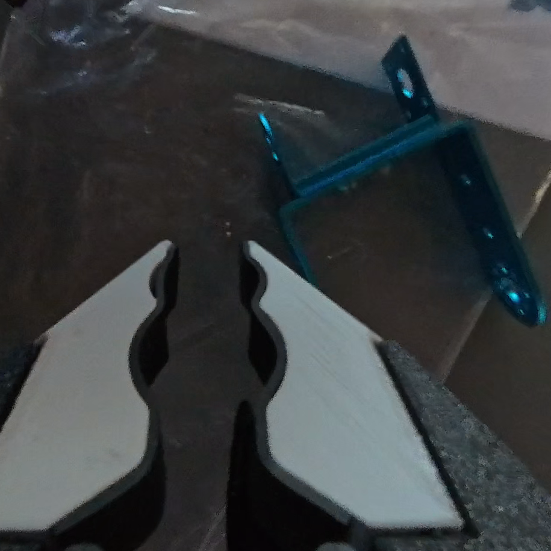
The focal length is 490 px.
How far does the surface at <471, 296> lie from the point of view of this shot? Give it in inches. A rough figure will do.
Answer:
7 inches
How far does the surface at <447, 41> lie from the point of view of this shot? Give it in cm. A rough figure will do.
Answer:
16 centimetres
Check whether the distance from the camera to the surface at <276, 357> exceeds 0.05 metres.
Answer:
yes
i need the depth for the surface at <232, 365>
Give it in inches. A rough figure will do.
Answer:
7 inches
